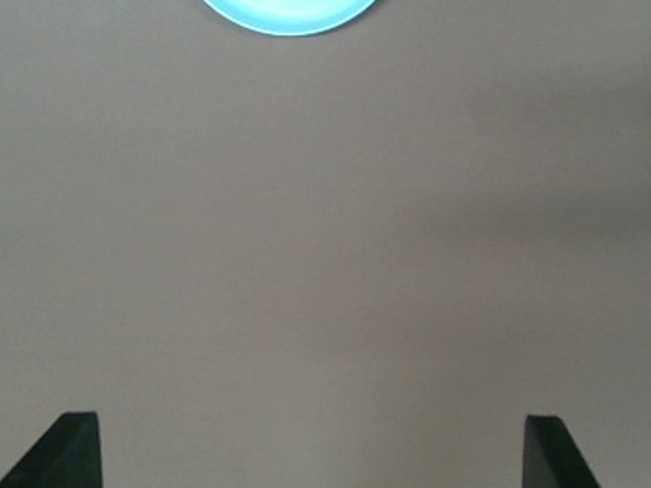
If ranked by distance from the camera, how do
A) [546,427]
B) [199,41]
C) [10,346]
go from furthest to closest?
[10,346] > [199,41] > [546,427]

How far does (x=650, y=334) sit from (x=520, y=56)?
10.29 inches

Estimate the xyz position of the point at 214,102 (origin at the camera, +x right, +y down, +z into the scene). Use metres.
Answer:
(-0.088, -0.113, 0.571)

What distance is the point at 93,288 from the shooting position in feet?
2.063

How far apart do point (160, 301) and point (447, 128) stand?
28.3 cm

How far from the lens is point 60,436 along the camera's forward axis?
5.68 inches

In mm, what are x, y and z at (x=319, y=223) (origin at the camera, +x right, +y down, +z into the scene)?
(-4, -18, 595)

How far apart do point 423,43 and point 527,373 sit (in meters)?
0.294

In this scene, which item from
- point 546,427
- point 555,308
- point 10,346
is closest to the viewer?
point 546,427

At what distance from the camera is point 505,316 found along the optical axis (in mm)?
608

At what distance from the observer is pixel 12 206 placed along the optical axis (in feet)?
2.007

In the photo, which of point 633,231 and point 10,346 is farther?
point 10,346

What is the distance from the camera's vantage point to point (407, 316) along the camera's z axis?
61.4 centimetres

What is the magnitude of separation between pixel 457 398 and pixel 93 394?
32.2cm

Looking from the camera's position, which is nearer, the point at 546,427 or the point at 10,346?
the point at 546,427

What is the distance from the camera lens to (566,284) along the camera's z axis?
1.952 feet

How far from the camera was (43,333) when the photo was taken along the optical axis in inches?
25.41

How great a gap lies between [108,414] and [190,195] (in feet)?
0.721

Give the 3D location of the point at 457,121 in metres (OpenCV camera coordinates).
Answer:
(0.105, -0.097, 0.560)

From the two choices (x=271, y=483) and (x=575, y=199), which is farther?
(x=271, y=483)

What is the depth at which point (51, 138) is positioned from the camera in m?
0.591

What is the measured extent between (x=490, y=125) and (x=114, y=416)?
418mm

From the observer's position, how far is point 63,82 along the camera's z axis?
57.6cm
